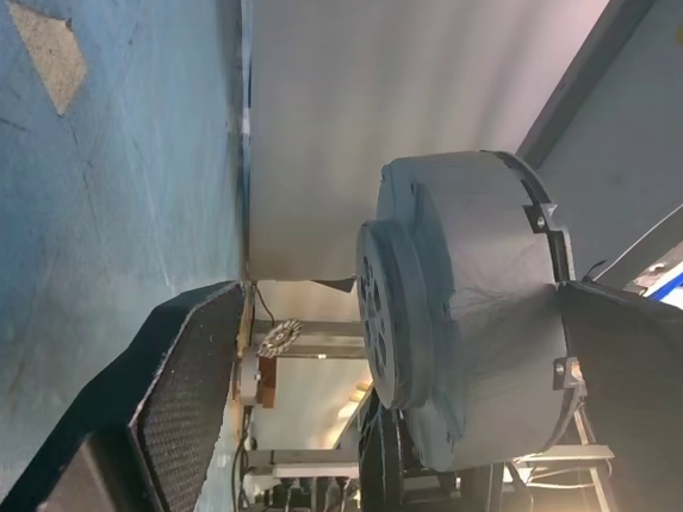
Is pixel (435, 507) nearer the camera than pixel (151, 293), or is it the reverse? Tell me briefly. Pixel (435, 507), I think.
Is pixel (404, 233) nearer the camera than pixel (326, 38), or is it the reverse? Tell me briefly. Pixel (404, 233), I think.
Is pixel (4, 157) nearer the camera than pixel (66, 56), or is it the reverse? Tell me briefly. Pixel (4, 157), I think.
